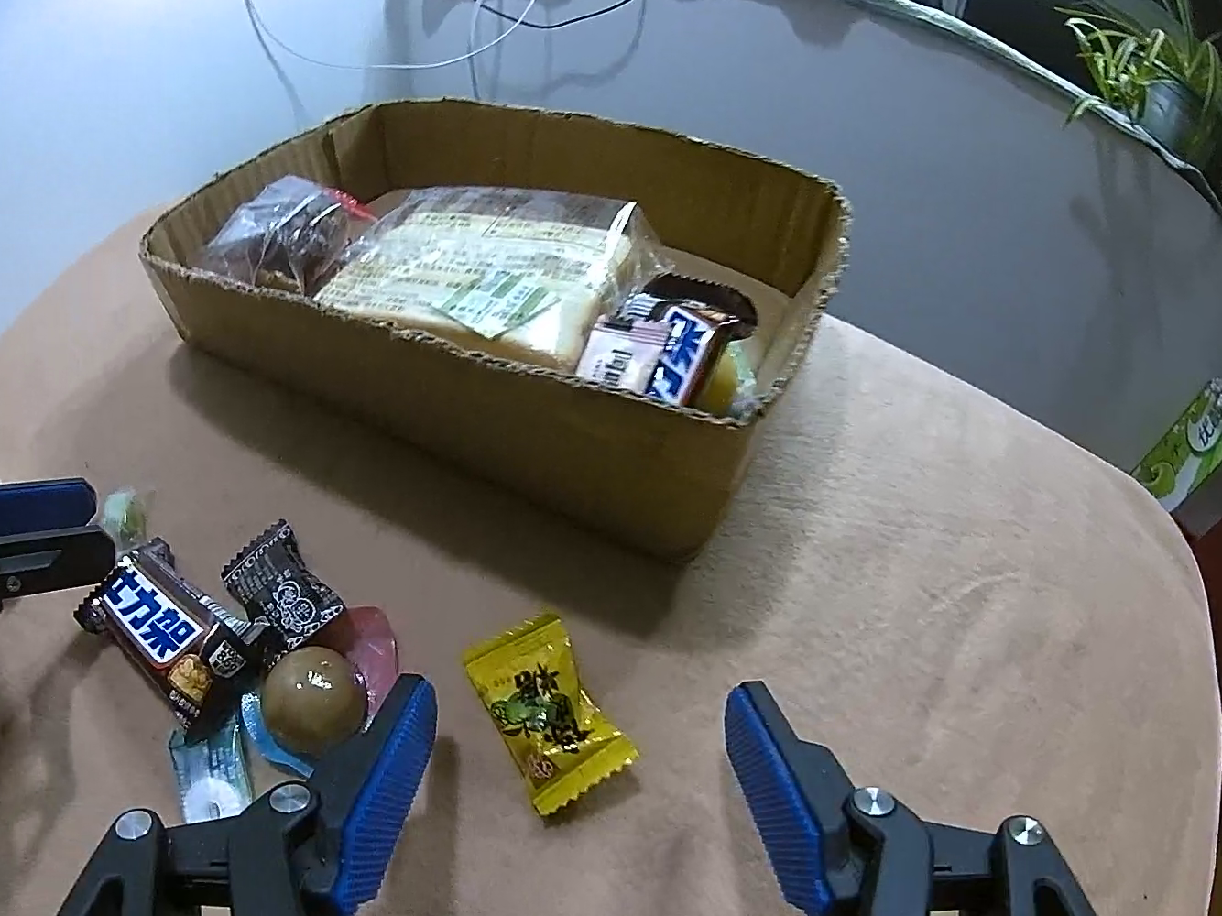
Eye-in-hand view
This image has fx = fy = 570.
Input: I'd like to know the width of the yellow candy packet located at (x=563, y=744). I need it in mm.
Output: 23 millimetres
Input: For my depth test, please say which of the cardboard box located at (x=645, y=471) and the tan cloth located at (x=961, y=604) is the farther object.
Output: The tan cloth
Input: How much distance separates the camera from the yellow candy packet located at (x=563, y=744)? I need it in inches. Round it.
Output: 5 inches
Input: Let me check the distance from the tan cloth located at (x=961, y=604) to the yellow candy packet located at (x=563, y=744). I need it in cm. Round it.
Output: 14 centimetres
